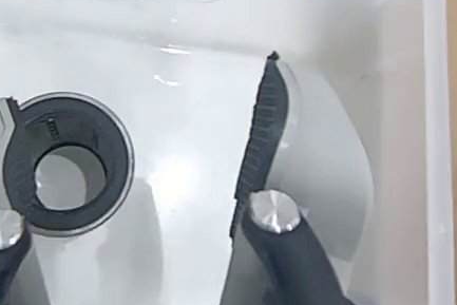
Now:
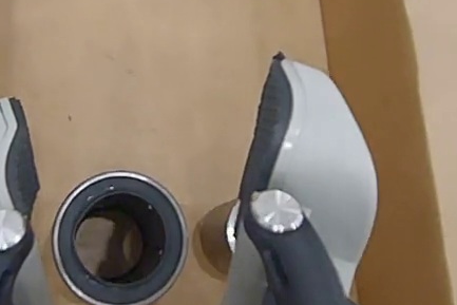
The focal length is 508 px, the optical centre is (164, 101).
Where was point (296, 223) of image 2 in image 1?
on the gripper
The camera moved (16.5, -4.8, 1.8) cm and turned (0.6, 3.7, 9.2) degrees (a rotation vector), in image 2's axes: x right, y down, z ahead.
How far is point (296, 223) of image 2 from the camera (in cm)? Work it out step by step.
In image 1: it moves with the camera, so can't triangulate
Depth ≈ 8.7 cm
